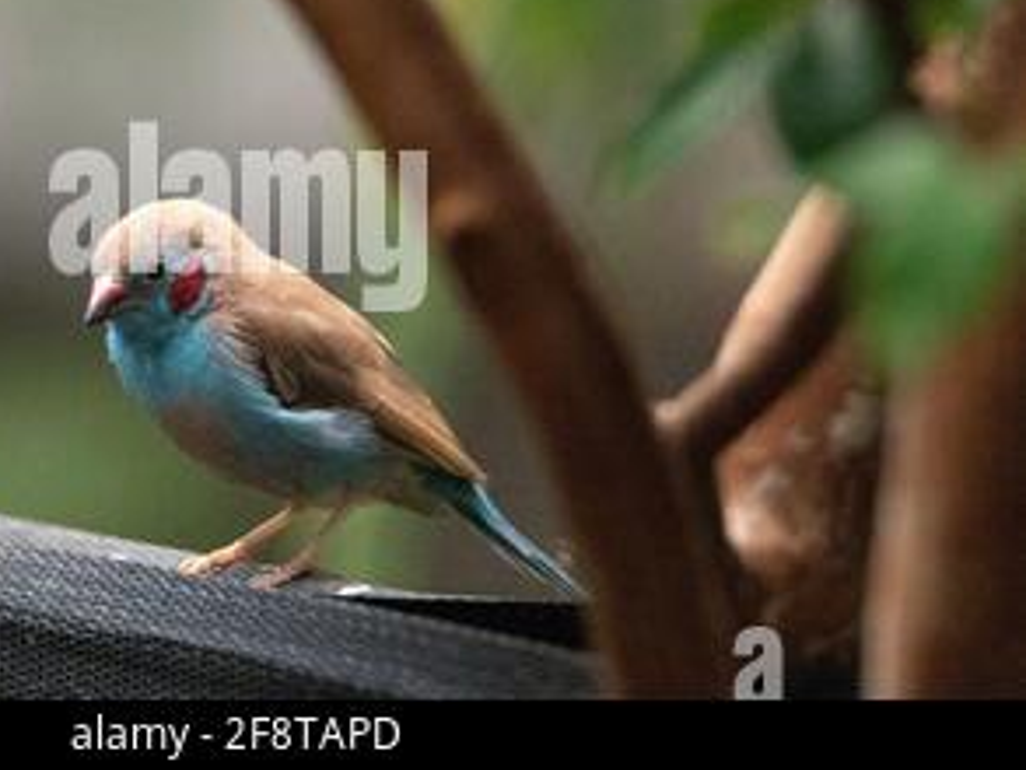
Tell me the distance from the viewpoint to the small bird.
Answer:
0.813 m
